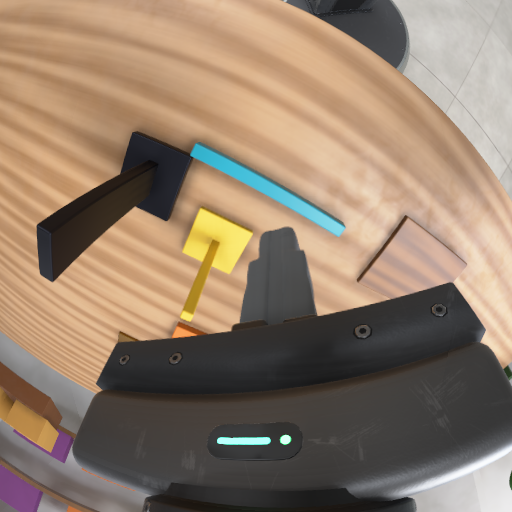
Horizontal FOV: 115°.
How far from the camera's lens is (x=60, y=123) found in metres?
0.274

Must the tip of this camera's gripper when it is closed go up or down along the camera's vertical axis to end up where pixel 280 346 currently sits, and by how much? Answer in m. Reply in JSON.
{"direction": "down", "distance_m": 0.030}

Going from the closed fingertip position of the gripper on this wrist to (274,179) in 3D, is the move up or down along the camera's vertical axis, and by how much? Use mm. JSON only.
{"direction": "up", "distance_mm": 90}

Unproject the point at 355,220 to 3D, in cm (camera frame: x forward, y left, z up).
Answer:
(33.5, -13.8, 4.9)

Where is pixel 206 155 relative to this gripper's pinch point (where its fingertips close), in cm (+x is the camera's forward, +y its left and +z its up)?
(13.4, 7.4, 11.2)

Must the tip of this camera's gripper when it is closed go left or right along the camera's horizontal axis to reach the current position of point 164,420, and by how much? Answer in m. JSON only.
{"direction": "left", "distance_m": 0.036}

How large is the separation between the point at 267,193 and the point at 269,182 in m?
0.014

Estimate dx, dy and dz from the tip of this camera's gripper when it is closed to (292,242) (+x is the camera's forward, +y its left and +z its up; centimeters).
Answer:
(-2.3, -0.4, -0.1)

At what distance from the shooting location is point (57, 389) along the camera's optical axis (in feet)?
5.040

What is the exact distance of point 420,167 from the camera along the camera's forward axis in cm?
28.4

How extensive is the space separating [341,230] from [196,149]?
0.693 feet

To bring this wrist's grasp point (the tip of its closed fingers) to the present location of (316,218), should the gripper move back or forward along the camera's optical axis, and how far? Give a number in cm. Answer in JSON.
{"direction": "forward", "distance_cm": 16.8}

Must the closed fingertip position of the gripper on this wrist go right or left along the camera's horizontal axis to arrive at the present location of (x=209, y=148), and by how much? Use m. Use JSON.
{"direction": "left", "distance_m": 0.071}

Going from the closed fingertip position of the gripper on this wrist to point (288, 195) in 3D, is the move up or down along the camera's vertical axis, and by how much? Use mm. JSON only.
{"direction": "up", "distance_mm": 67}

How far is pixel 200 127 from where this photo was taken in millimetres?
284

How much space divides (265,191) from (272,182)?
0.046ft

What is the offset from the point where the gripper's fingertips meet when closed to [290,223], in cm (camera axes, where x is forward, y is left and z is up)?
(19.4, -3.2, 3.7)

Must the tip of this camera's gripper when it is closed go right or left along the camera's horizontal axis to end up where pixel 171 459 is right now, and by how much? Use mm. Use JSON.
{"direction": "left", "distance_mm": 32}

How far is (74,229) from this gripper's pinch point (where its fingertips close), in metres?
0.156

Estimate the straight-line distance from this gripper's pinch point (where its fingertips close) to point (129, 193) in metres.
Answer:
0.188
